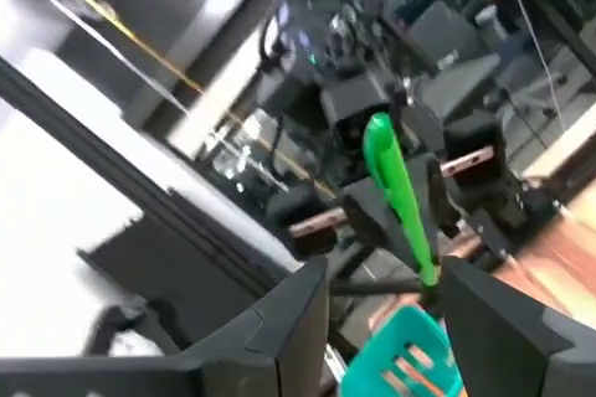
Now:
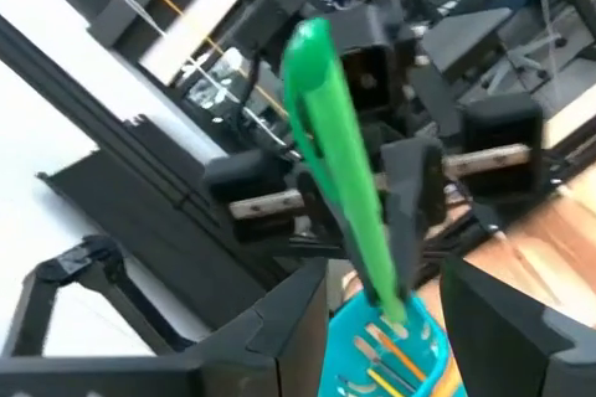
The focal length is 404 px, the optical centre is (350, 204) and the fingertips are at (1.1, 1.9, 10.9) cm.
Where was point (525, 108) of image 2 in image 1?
[488, 122]
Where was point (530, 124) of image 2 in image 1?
[493, 132]
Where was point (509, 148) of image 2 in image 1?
[481, 150]
